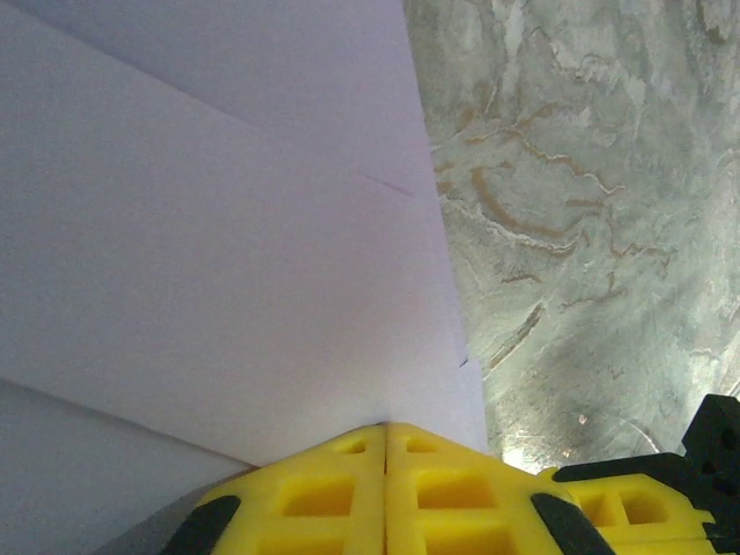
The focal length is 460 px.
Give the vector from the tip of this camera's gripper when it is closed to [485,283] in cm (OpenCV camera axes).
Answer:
(2.3, -3.4, 0.9)

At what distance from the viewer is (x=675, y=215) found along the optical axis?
6.81 inches

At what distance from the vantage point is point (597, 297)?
146 mm

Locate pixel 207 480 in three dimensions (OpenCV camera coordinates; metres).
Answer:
(-0.025, 0.030, 0.068)

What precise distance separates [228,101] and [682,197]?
0.179 m

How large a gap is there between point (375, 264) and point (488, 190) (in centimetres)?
3.2

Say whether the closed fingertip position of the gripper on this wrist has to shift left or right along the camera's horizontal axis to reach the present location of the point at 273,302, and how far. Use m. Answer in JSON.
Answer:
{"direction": "left", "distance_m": 0.016}

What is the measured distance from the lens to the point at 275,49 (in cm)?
5.7

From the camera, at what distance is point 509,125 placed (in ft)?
0.300

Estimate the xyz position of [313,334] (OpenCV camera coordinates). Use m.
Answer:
(-0.010, 0.009, 0.073)

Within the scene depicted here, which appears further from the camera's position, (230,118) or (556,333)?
(556,333)

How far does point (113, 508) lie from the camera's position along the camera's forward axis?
0.196 ft

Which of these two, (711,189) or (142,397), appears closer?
(142,397)

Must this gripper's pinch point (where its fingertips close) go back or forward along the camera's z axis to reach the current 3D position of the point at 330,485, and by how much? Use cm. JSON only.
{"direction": "back", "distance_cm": 2.2}

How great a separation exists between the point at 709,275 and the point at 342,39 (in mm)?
249

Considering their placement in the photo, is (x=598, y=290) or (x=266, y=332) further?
(x=598, y=290)

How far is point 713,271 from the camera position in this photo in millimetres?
237

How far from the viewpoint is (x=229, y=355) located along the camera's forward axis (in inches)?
2.54

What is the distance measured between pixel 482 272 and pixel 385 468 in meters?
0.048

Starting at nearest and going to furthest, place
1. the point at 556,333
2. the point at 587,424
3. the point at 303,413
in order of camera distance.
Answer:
the point at 303,413, the point at 556,333, the point at 587,424

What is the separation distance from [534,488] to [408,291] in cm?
3.9

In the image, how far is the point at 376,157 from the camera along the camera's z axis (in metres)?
0.072

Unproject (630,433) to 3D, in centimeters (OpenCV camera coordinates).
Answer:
(12.5, 7.6, 22.1)

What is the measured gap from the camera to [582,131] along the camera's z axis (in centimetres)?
11.1

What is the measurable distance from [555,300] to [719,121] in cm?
11.7

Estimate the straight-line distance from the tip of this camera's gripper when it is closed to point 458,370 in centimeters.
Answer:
2.5

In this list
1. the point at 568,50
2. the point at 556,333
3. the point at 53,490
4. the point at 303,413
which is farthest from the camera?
the point at 556,333
